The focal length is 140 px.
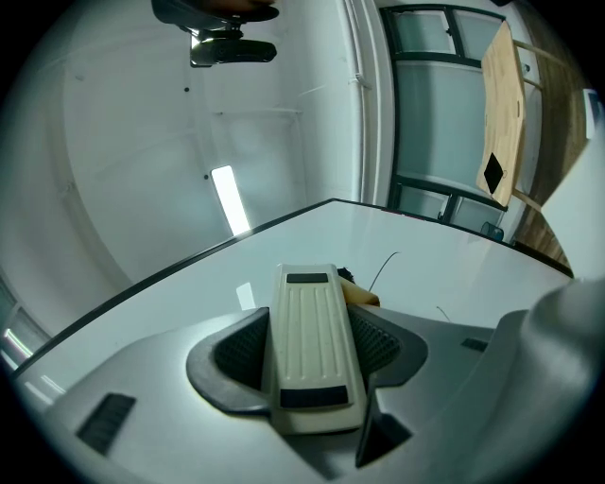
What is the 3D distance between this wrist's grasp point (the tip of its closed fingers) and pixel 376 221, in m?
0.263

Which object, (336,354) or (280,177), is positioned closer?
(336,354)

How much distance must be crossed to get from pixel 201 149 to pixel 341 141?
6.036 ft

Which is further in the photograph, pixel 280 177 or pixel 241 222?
pixel 280 177

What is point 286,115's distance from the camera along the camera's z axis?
74.11 inches

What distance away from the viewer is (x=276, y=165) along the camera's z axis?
2204 mm

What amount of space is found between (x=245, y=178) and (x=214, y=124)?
0.854 m

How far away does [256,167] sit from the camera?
1998 mm

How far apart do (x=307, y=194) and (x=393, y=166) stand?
157.7cm

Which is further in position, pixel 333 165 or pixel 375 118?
pixel 333 165

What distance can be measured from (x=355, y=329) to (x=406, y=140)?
2.455 m

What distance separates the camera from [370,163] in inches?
60.68

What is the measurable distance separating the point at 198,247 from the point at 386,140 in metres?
2.989

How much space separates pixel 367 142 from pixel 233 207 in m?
1.617

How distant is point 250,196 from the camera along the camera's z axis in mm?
2122

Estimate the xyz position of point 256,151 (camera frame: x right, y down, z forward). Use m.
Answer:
(-0.705, -1.334, 1.886)

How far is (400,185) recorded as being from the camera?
6.185 ft

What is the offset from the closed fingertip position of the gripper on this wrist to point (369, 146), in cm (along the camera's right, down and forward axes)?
(75.1, -115.1, 128.5)

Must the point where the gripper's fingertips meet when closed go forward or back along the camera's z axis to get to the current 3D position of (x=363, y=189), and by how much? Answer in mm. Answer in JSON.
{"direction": "forward", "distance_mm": 1507}

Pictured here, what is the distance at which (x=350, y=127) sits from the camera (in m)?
1.555

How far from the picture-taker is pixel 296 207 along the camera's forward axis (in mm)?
2836

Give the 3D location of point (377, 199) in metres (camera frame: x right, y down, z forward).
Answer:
(1.128, -0.620, 1.995)

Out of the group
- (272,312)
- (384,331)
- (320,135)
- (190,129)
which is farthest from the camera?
(320,135)

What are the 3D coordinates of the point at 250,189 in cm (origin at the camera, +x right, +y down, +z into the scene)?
(-83.0, -79.1, 206.7)

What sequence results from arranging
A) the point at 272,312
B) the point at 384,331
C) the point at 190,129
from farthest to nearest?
1. the point at 190,129
2. the point at 272,312
3. the point at 384,331

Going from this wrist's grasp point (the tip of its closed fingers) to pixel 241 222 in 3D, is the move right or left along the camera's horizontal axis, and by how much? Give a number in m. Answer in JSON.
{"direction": "left", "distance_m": 0.697}

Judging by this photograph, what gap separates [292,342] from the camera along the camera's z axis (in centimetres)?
6.7
